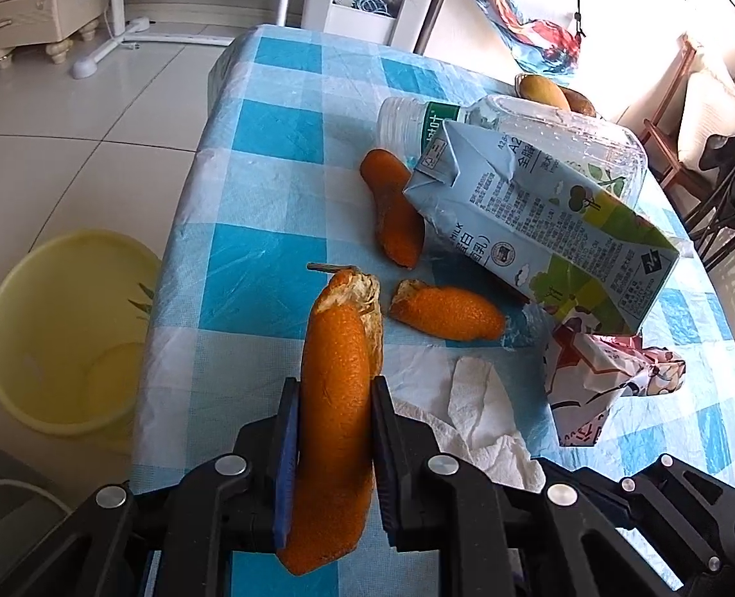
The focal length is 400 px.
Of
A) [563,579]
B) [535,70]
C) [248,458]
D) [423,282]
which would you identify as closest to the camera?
[563,579]

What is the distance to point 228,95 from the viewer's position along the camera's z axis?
0.229m

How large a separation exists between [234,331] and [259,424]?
2.68 inches

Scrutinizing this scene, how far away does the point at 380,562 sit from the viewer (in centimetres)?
12.4

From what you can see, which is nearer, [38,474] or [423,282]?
[423,282]

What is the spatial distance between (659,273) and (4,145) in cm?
122.2

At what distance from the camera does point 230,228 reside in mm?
178

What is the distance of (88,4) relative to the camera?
782 mm

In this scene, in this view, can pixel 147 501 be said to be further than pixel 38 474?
No

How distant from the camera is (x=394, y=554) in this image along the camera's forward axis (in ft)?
0.416

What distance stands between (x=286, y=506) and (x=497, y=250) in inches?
5.30

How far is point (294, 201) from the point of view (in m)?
0.199

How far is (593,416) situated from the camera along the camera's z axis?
138 mm

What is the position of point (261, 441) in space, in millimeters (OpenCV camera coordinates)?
(-25, 35, 88)

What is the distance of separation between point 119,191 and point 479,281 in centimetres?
75.2

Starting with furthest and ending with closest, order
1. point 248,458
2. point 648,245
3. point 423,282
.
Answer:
1. point 423,282
2. point 648,245
3. point 248,458

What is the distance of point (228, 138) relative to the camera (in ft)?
0.683

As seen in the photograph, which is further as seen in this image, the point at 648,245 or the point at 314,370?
the point at 648,245

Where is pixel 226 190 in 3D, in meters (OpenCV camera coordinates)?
(-0.072, -0.056, 0.189)

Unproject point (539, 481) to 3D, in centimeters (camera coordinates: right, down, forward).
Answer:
(7.0, 7.2, 13.4)

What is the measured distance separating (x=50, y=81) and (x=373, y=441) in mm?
1380

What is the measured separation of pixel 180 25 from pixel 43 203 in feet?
3.109

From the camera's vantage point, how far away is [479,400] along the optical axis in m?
0.172
